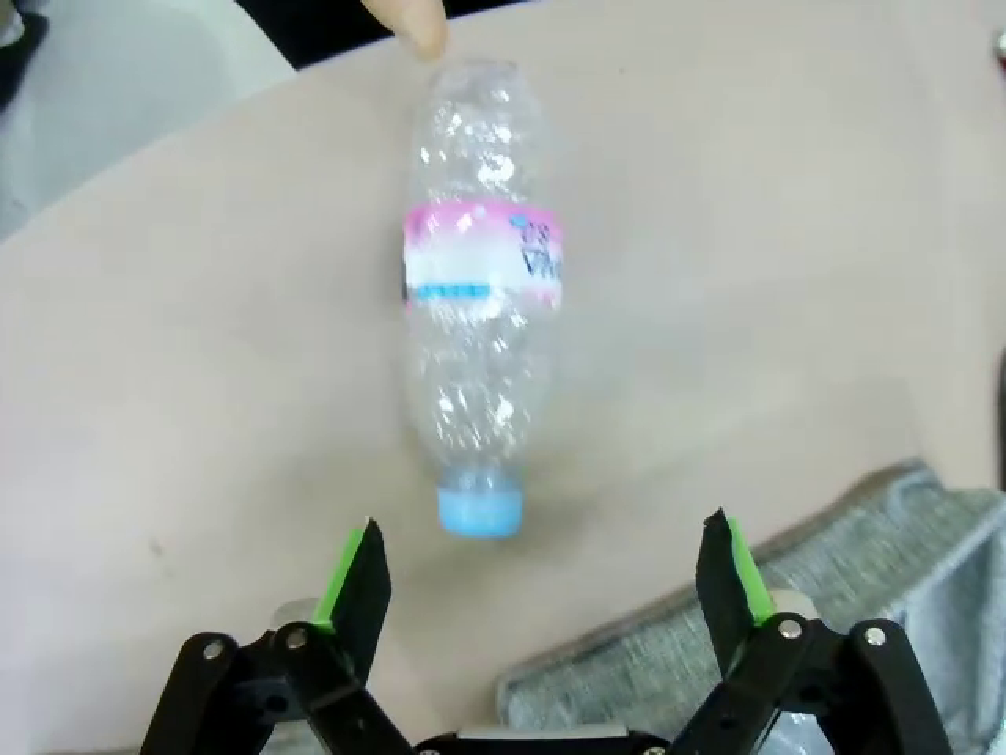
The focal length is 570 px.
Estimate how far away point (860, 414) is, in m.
0.259
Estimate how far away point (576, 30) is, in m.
0.224
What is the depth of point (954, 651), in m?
0.256
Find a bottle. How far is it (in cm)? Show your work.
Pixel: (473, 315)
Opposite edges: (403, 296), (562, 302)
Size in the image = sqrt((562 - 403)^2 + (302 - 296)^2) = 159 px
Actual size ≈ 5.5 cm
Depth = focal length * actual size / size in the image = 570 * 5.5 / 159 = 19.7 cm
